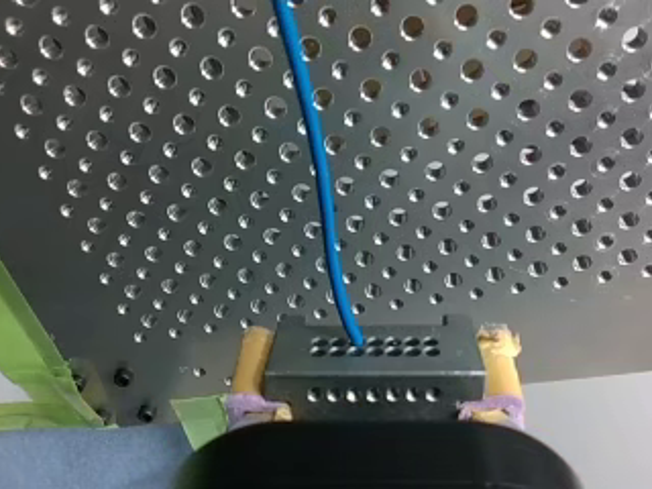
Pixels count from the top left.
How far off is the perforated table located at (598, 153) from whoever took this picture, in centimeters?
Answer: ~24.9 centimeters
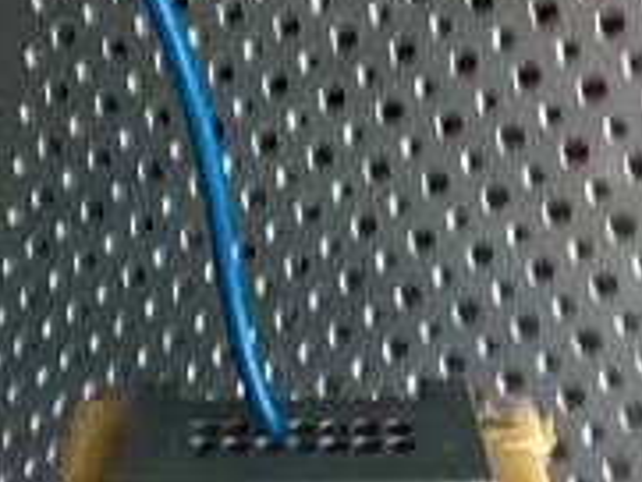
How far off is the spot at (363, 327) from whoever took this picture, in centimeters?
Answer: ~35.1 centimeters
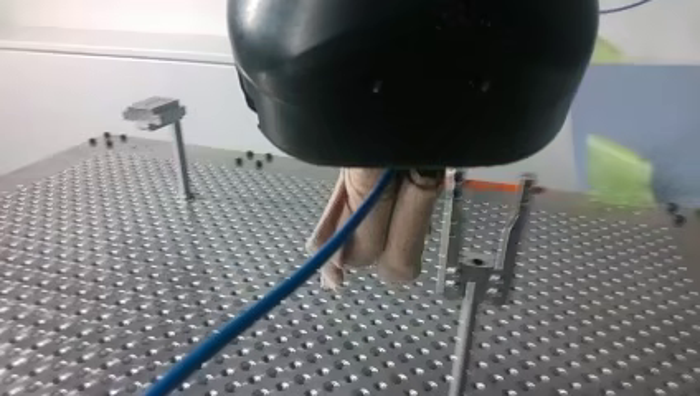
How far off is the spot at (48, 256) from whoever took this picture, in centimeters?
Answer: ~46.2 centimeters
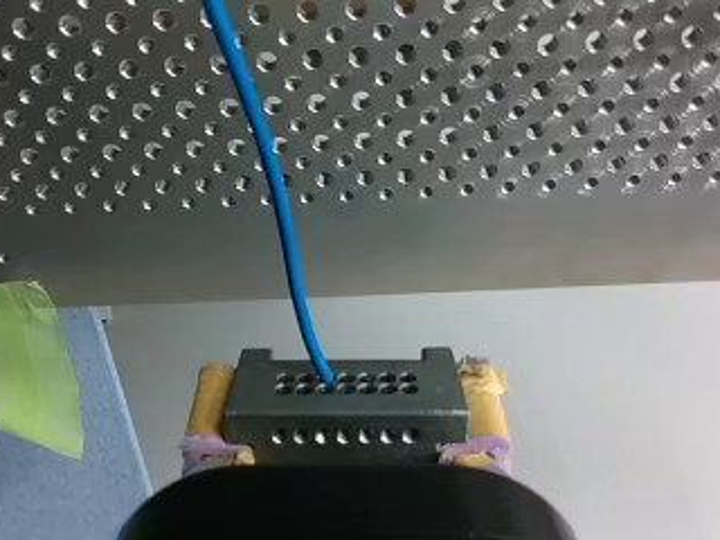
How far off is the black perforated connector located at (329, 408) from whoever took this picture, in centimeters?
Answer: ~10.0 centimeters
